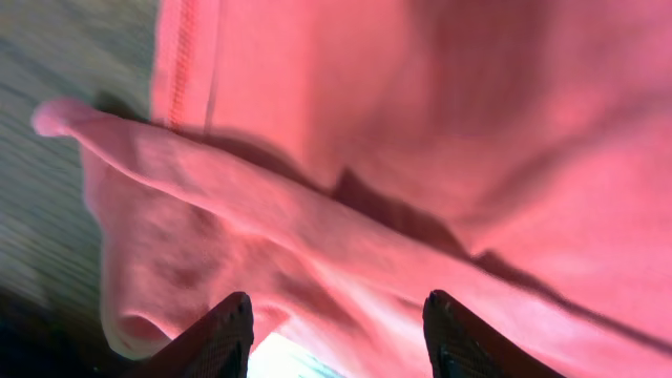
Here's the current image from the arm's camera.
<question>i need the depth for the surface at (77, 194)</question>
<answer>17.8 cm</answer>
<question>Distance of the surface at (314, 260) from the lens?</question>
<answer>15.3 cm</answer>
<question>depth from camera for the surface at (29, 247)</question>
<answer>18.3 cm</answer>
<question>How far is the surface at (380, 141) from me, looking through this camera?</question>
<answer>17.2 cm</answer>
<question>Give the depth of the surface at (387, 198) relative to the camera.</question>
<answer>17.6 cm</answer>
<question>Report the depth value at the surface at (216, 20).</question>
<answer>16.4 cm</answer>
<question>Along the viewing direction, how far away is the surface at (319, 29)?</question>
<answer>16.4 cm</answer>
